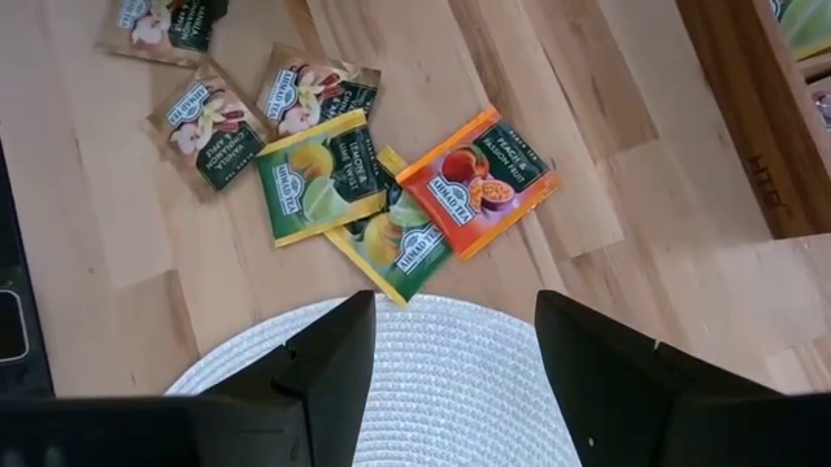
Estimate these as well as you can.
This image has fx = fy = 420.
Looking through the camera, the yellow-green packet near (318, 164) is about 256 mm away.
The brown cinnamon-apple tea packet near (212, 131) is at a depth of 265 mm.
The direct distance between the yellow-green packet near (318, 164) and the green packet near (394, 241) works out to 67 mm.
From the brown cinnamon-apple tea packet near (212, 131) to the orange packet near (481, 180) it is 172 mm.
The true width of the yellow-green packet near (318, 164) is 73 mm.
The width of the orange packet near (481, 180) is 74 mm.
